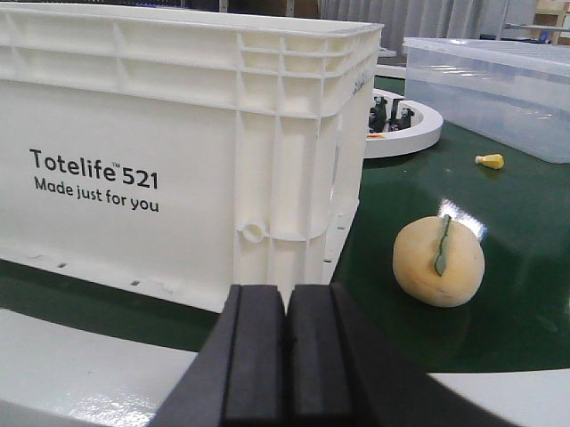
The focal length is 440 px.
Give me the depth of the plush at pixel [438, 261]. Report lengths in cm. A rough figure will do. Spell it out.
Answer:
Thirty-six centimetres.
Depth to the surface at [45, 361], please. Report lengths in cm. A rough figure will do. Spell it out.
Answer:
Twenty-seven centimetres.
From where this photo was taken, how far away is the surface at [166, 27], in cm? A rough figure will do. Spell it out.
Answer:
Twenty-nine centimetres.
depth from camera for the surface at [192, 292]
Report lengths in cm. A rough figure will do. Spell it out.
Answer:
Thirty-seven centimetres.
Calculate the distance from the surface at [199, 317] to the plush at pixel [438, 261]. Report lengths in cm. A rough figure will do. Spell it out.
Answer:
Twenty centimetres.
